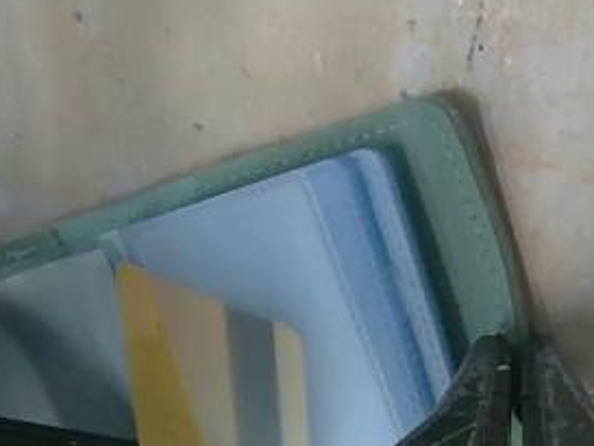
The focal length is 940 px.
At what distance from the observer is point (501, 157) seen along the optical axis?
0.471 ft

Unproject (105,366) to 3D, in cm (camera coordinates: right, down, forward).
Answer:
(-3.8, 3.0, 21.2)

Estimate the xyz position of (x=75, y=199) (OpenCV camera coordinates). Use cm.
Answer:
(-4.4, -0.5, 21.6)

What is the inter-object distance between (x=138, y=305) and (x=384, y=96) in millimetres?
68

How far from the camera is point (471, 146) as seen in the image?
0.478 feet

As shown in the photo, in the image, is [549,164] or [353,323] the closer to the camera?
[549,164]

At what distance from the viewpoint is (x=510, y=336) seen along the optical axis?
14.6cm

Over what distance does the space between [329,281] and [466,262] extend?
0.083 ft

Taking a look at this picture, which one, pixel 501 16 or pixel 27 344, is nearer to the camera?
pixel 501 16

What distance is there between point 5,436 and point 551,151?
0.126 m

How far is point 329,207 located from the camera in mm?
159

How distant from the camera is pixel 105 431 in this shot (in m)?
0.217

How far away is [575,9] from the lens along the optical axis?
0.130 metres

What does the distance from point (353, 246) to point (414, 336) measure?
1.8cm

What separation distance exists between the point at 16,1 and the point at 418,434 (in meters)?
0.147

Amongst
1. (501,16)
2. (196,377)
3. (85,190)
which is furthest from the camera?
(85,190)

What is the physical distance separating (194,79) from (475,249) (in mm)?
66

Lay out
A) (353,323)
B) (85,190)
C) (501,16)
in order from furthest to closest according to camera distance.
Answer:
(85,190), (353,323), (501,16)

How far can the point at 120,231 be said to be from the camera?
197 mm

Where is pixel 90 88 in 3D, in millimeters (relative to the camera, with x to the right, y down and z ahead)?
(-39, -27, 204)

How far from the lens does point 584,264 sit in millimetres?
138

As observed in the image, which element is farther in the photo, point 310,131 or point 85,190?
point 85,190

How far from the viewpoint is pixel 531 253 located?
144mm
